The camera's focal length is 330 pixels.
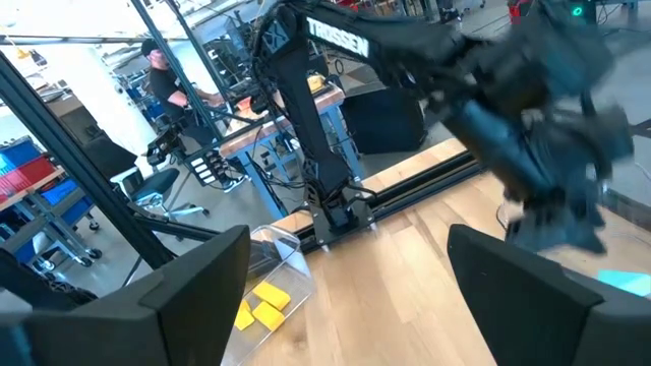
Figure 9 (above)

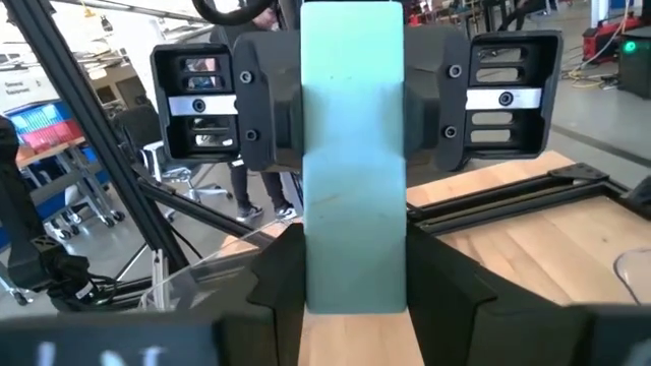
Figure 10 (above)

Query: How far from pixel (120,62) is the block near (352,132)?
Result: roughly 4.94 m
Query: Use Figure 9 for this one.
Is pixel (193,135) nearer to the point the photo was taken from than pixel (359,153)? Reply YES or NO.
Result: YES
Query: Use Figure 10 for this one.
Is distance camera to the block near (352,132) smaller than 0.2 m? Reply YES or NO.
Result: YES
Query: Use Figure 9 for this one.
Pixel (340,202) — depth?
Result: roughly 0.67 m
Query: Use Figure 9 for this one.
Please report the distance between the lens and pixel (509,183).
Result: roughly 0.32 m
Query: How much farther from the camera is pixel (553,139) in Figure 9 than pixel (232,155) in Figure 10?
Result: 0.12 m
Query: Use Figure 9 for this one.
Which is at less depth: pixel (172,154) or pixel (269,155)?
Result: pixel (172,154)
